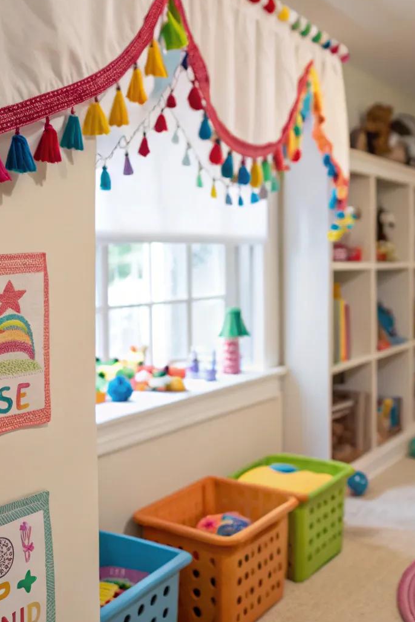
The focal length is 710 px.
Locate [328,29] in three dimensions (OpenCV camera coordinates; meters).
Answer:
(0.56, -1.31, 3.22)

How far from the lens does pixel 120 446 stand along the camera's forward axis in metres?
2.20

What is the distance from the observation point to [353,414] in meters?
3.48

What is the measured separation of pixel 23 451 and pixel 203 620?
35.8 inches

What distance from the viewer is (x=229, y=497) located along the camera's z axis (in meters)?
2.52

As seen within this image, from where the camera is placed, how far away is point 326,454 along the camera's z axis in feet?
10.2

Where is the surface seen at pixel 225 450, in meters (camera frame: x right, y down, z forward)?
(0.07, 0.53, 2.75)

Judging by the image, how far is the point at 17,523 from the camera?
146 cm

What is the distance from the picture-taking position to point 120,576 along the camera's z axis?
2029mm

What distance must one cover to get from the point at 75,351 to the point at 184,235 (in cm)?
107

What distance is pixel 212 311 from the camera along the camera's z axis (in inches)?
119

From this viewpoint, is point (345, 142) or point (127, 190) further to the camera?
point (345, 142)

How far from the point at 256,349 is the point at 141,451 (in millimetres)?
957

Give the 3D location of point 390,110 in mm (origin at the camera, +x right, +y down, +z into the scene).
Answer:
(965, -1059, 3681)

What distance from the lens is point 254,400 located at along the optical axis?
2.95 m

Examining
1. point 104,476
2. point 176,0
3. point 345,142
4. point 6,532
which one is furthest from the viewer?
point 345,142

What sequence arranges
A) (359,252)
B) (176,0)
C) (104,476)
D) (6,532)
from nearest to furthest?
(6,532) → (176,0) → (104,476) → (359,252)

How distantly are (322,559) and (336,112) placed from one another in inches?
66.2

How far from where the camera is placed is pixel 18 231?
56.8 inches

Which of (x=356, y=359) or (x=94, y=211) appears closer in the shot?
(x=94, y=211)

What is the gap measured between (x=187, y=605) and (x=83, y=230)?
1.17 m

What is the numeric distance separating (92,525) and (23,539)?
0.21m

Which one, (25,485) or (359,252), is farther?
(359,252)
